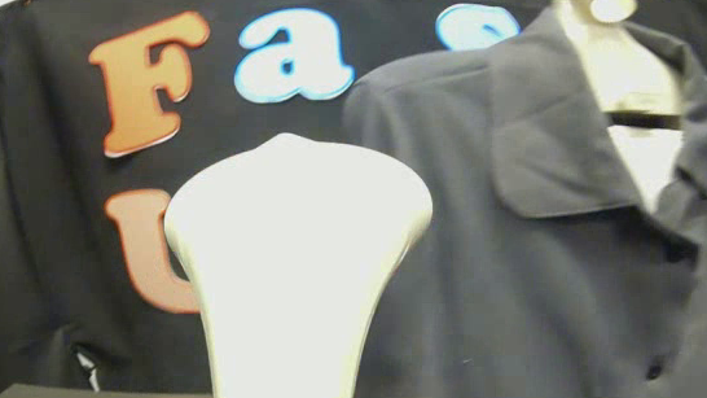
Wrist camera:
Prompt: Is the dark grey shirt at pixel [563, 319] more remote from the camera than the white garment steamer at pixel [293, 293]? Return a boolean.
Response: True

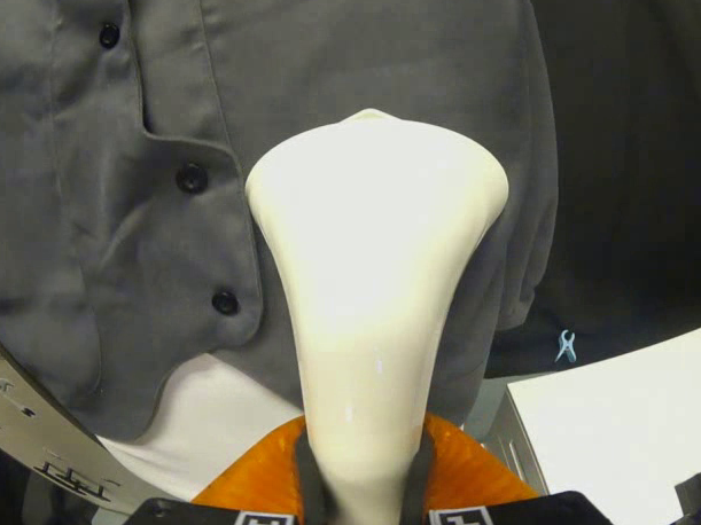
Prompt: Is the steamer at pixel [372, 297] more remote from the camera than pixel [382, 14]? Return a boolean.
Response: False

